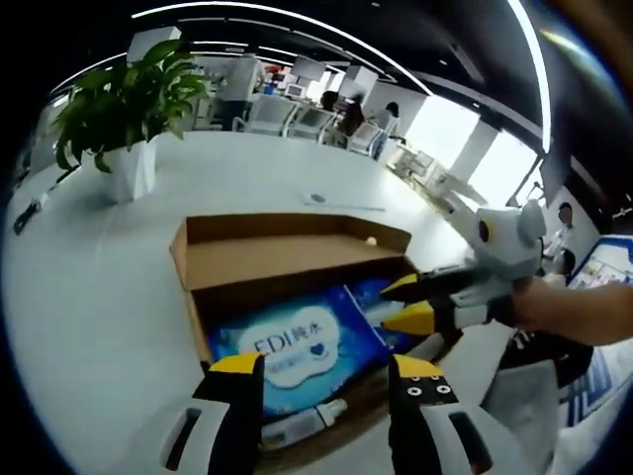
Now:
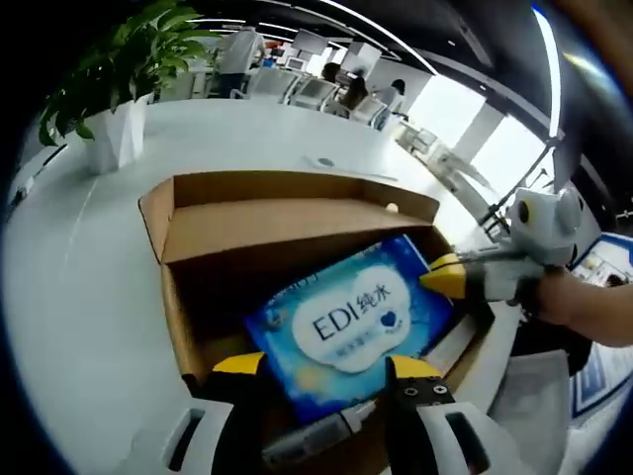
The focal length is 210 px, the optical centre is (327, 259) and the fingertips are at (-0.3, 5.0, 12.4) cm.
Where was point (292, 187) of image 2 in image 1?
[285, 225]
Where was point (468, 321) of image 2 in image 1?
[435, 338]
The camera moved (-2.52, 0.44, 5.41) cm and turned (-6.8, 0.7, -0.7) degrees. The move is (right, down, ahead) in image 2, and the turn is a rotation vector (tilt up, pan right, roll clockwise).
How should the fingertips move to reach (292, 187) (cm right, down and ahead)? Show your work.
In image 1: (285, 225)
Lens distortion: too large to triangulate
Estimated depth ≈ 28.1 cm
Right of the camera ≈ -4.9 cm
Down from the camera ≈ -10.2 cm
From the fingertips = (right, down, depth) − fingertips = (-4.9, -10.2, 28.1) − (-0.3, 5.0, 12.4) = (-4.6, -15.2, 15.7) cm
Is that point where the fingertips would close? no
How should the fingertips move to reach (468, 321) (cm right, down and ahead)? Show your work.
In image 1: (435, 338)
Lens distortion: too large to triangulate
Estimated depth ≈ 20.2 cm
Right of the camera ≈ 16.9 cm
Down from the camera ≈ 7.3 cm
From the fingertips = (right, down, depth) − fingertips = (16.9, 7.3, 20.2) − (-0.3, 5.0, 12.4) = (17.2, 2.3, 7.8) cm
Is that point where the fingertips would close? no
